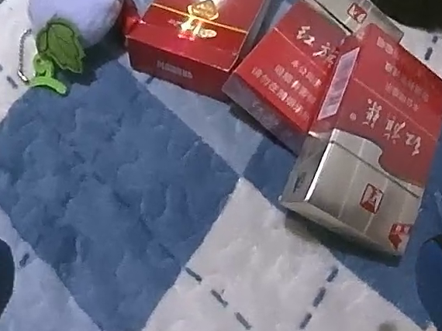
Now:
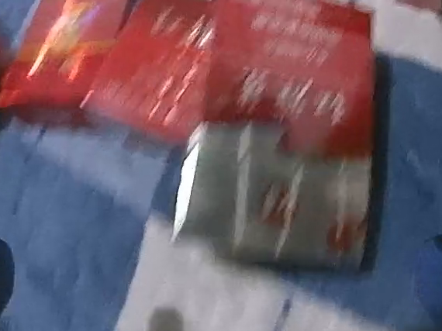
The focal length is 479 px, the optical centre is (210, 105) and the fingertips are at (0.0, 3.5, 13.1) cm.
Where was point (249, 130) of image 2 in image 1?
[364, 143]
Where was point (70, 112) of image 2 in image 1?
[192, 73]
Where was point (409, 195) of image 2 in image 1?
[429, 222]
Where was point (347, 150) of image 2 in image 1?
[413, 178]
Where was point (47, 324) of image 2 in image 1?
[121, 245]
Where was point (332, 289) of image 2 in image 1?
[368, 271]
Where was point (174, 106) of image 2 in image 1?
[300, 103]
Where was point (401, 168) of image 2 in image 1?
[428, 201]
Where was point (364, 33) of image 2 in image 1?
out of view
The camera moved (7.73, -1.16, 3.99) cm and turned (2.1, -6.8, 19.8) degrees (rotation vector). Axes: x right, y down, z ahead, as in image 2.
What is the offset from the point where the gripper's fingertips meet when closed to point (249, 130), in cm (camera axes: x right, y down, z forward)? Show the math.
Match in image 1: (364, 143)
Lens distortion: small
Without the rotation = (364, 143) rotated by (-2.1, 6.8, -19.8) degrees = (436, 95)
Disparity in x = 436 − 249 = 187 px
Pixels from centre = 436 − 210 = 226 px
Depth = (focal length × move right − pixels from centre × move ahead) ÷ disparity = (479 × 7.73 − 226 × 3.99) ÷ 187 = (3702.67 − 901.74) ÷ 187 = 2800.93 ÷ 187 = 15.0 cm
Right of the camera = (x − centre x) × depth ÷ focal length = (249 − 210) × 15.0 ÷ 479 = 1.2 cm
Down from the camera = (y − centre y) × depth ÷ focal length = (130 − 105) × 15.0 ÷ 479 = 0.8 cm
From the fingertips = (right, down, depth) − fingertips = (1.2, 0.8, 15.0) − (0.0, 3.5, 13.1) = (1.2, -2.7, 1.9) cm
Between the fingers? no
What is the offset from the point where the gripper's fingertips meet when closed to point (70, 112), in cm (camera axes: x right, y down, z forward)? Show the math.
Match in image 1: (192, 73)
Lens distortion: small
Without the rotation = (192, 73) rotated by (-2.1, 6.8, -19.8) degrees = (241, 88)
Disparity in x = 241 − 70 = 171 px
Pixels from centre = 241 − 210 = 31 px
Depth = (focal length × move right − pixels from centre × move ahead) ÷ disparity = (479 × 7.73 − 31 × 3.99) ÷ 171 = (3702.67 − 123.69) ÷ 171 = 3578.98 ÷ 171 = 20.9 cm
Right of the camera ≈ -6.3 cm
Down from the camera ≈ 0.3 cm
From the fingertips = (right, down, depth) − fingertips = (-6.3, 0.3, 20.9) − (0.0, 3.5, 13.1) = (-6.3, -3.2, 7.8) cm
Between the fingers? no
